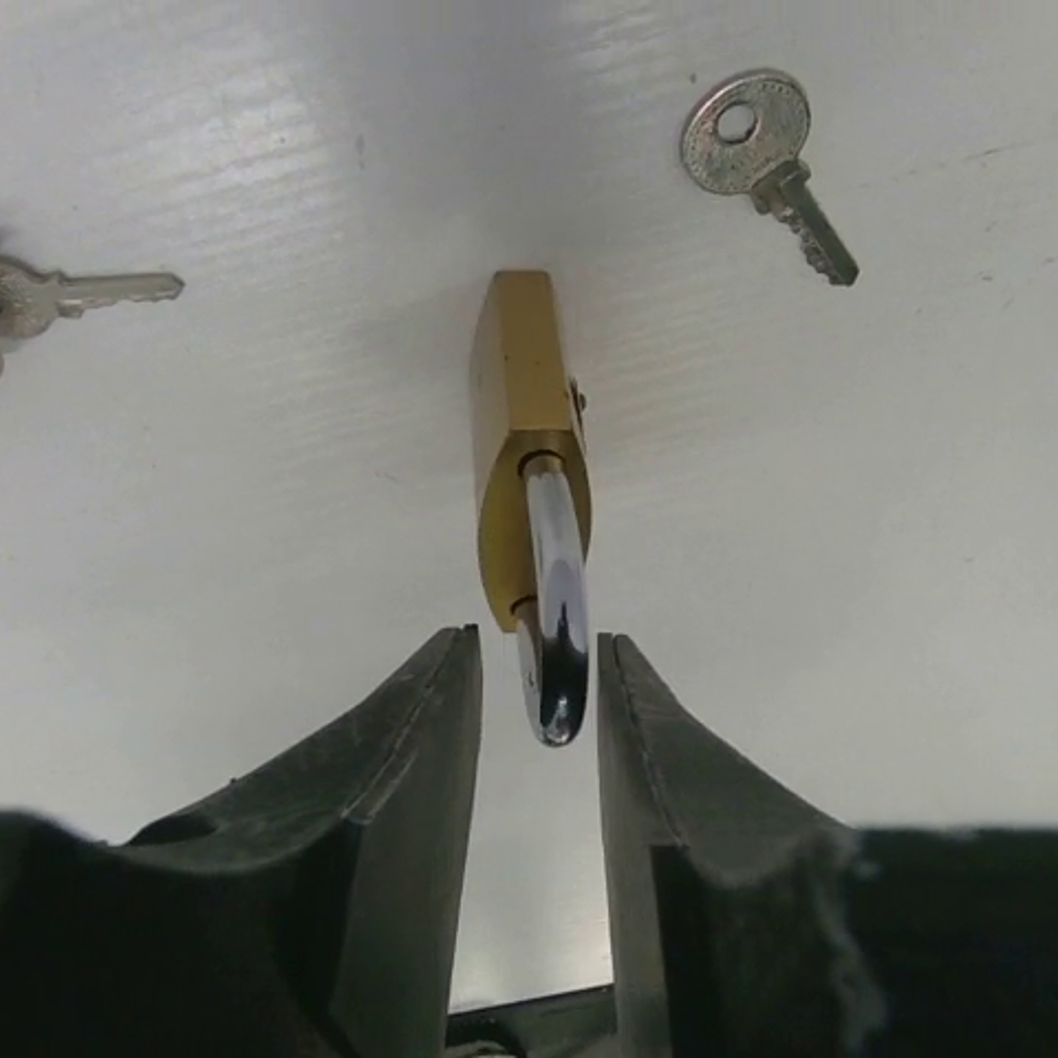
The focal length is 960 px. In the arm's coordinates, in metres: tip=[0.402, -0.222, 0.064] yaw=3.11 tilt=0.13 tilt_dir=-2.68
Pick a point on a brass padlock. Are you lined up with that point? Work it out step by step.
Brass padlock: at (527, 406)
Where the gripper would land: (519, 431)
Gap right in the picture ≈ 0.001 m
Gap up in the picture ≈ 0.034 m
Picture right, in the arm's axes = (cos(yaw), sin(yaw)) = (cos(3.11), sin(3.11)) = (-1.000, 0.032)
Picture up, in the arm's axes = (-sin(yaw), cos(yaw)) = (-0.032, -1.000)
Move = gap right × picture right + gap up × picture up = 0.001 × (-1.000, 0.032) + 0.034 × (-0.032, -1.000) = (-0.002, -0.034) m
New position = tip + move = (0.402, -0.222) + (-0.002, -0.034) = (0.400, -0.256) m
Length of the move = √((-0.002)² + (-0.034)²) = 0.034 m
Lined up (within 0.02 m)? 0.034 ≥ 0.02, so no
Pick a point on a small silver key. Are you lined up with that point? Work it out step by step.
Small silver key: at (748, 122)
Where the gripper would land: (519, 431)
Gap right in the picture ≈ 0.037 m
Gap up in the picture ≈ 0.058 m
Picture right, in the arm's axes = (cos(yaw), sin(yaw)) = (cos(3.11), sin(3.11)) = (-1.000, 0.032)
Picture up, in the arm's axes = (-sin(yaw), cos(yaw)) = (-0.032, -1.000)
Move = gap right × picture right + gap up × picture up = 0.037 × (-1.000, 0.032) + 0.058 × (-0.032, -1.000) = (-0.039, -0.057) m
New position = tip + move = (0.402, -0.222) + (-0.039, -0.057) = (0.363, -0.279) m
Length of the move = √((-0.039)² + (-0.057)²) = 0.069 m
Lined up (within 0.02 m)? 0.069 ≥ 0.02, so no
